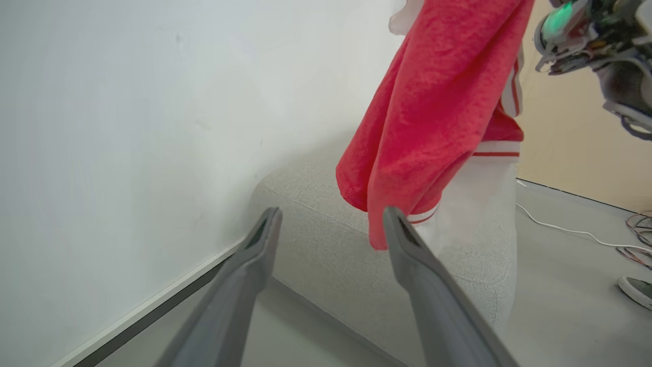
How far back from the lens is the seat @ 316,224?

49 centimeters.

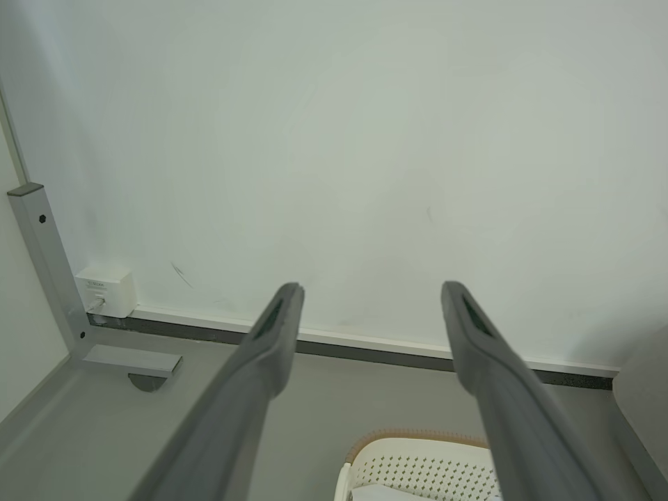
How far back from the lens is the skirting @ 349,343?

74 centimeters.

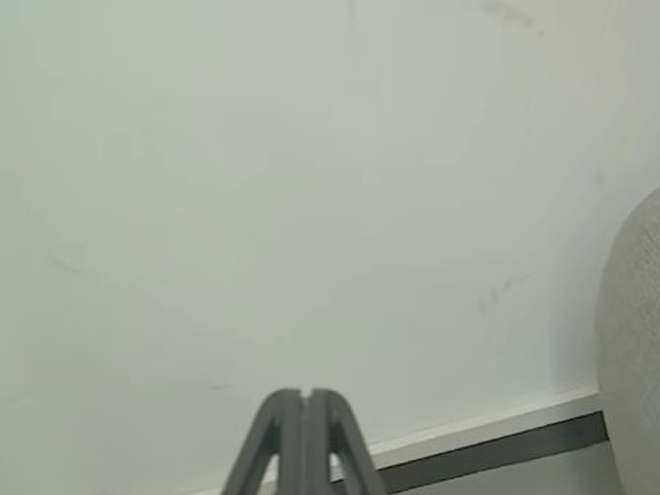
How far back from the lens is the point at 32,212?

62 centimeters.

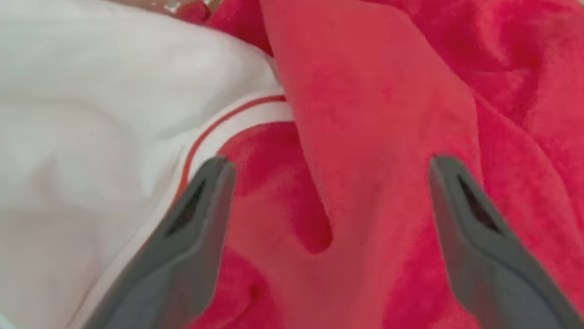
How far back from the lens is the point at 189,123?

16 centimeters.

